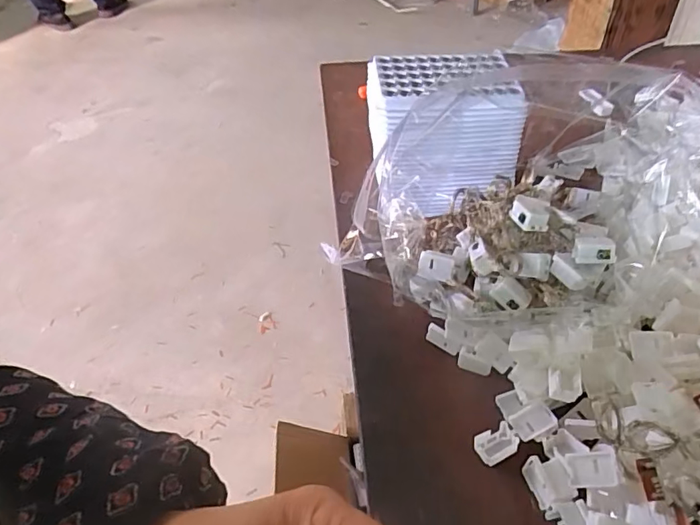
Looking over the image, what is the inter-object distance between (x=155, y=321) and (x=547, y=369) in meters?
1.221

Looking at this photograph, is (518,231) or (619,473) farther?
(518,231)

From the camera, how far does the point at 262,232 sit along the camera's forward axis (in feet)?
5.457

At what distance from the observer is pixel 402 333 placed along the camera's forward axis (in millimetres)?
410

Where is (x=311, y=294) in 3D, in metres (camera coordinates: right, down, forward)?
(-0.102, 0.088, 1.444)

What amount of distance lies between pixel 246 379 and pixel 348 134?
0.770m

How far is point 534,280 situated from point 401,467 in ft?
0.521

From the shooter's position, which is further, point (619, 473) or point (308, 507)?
point (619, 473)

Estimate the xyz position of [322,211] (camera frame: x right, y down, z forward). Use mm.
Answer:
(-88, -169, 1745)

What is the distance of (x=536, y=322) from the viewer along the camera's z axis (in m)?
0.364

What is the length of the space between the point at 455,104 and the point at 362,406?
9.95 inches

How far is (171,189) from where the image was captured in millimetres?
1858

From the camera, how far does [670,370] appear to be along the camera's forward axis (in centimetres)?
30.3

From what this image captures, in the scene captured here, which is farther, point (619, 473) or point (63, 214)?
point (63, 214)

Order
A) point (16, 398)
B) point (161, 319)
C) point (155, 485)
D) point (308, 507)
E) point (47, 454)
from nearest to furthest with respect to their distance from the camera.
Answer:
point (308, 507), point (155, 485), point (47, 454), point (16, 398), point (161, 319)

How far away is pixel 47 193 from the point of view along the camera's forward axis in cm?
187.7

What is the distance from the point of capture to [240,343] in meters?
1.325

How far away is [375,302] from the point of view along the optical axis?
435 millimetres

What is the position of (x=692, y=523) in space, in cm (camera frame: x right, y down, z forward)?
(17.5, 13.4, 24.7)

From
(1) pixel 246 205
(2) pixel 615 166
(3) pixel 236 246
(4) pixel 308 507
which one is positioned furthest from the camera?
(1) pixel 246 205

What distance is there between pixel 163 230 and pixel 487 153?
141.9 centimetres

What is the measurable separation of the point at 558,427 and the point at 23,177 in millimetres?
2110

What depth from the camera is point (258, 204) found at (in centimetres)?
181.3
